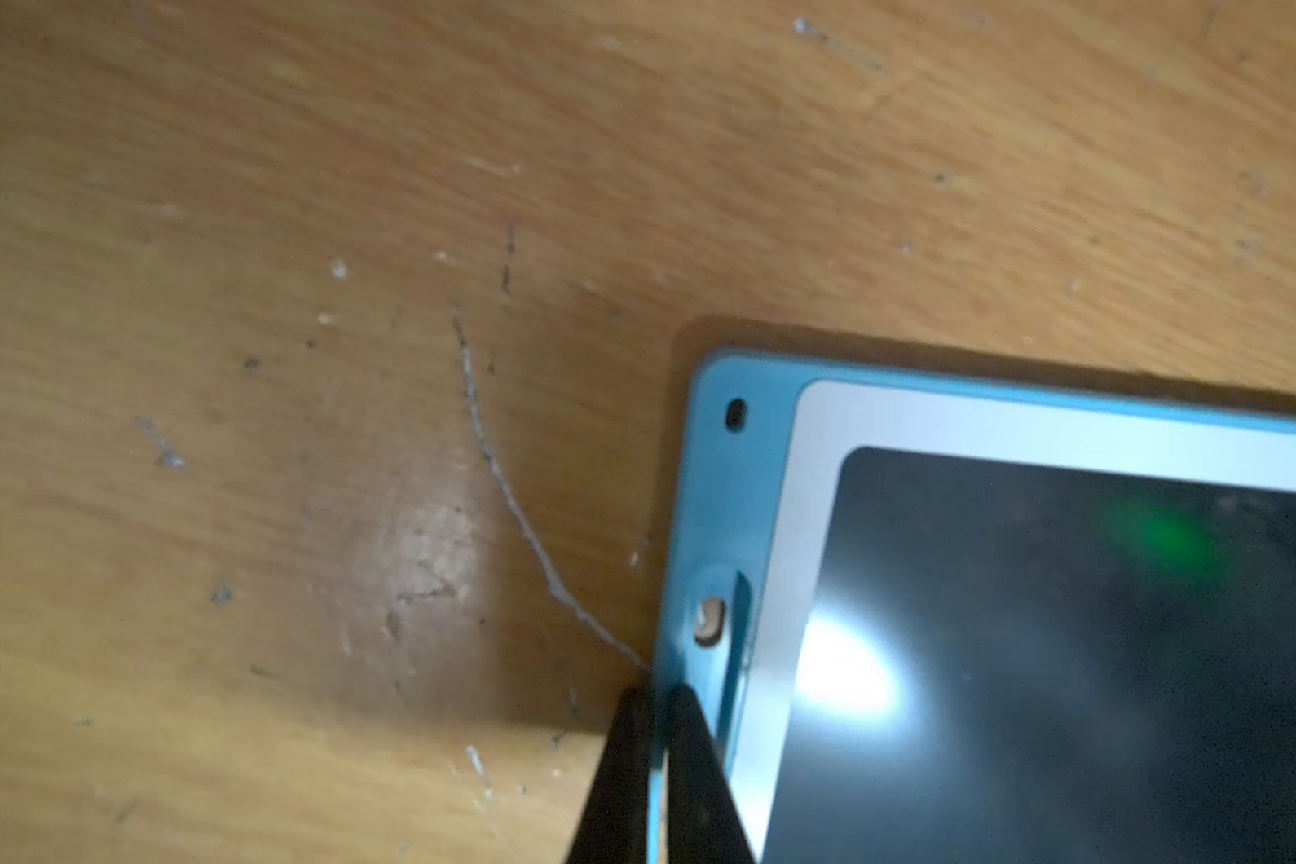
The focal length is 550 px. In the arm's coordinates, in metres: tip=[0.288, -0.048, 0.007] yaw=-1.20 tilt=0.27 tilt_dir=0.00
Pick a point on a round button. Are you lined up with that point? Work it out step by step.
Round button: at (709, 623)
Where the gripper would land: (643, 700)
Error right in the picture ≈ 0.011 m
Error up in the picture ≈ 0.016 m
Picture right, in the arm's axes = (cos(yaw), sin(yaw)) = (cos(-1.20), sin(-1.20)) = (0.362, -0.932)
Picture up, in the arm's axes = (-sin(yaw), cos(yaw)) = (0.932, 0.362)
Move = error right * picture right + error up * picture up = 0.011 * (0.362, -0.932) + 0.016 * (0.932, 0.362) = (0.019, -0.004) m
New position = tip + move = (0.288, -0.048) + (0.019, -0.004) = (0.307, -0.052) m
Length of the move = sqrt(0.019^2 + (-0.004)^2) = 0.019 m
Lined up (within 0.02 m)? 0.019 < 0.02, so yes
